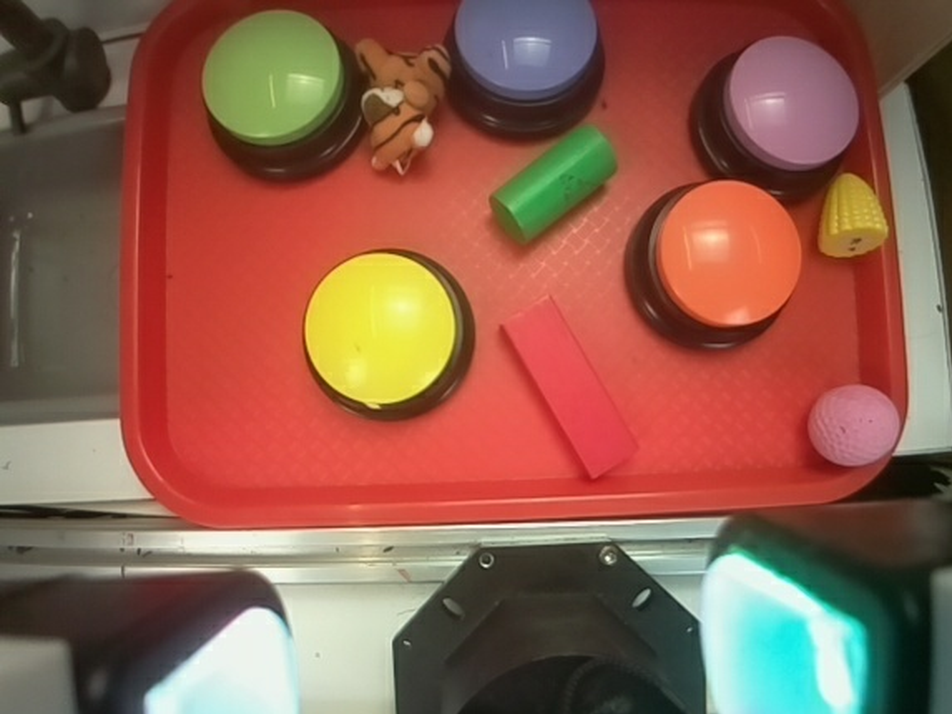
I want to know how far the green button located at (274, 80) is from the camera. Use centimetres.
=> 26.1 cm
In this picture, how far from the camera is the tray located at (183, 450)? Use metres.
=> 0.286 m
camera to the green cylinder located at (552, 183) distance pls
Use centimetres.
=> 26.6 cm
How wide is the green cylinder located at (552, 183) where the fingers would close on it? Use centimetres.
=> 2.9 cm
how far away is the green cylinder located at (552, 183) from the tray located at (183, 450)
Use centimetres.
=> 23.7 cm
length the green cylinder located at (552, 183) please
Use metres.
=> 0.067 m
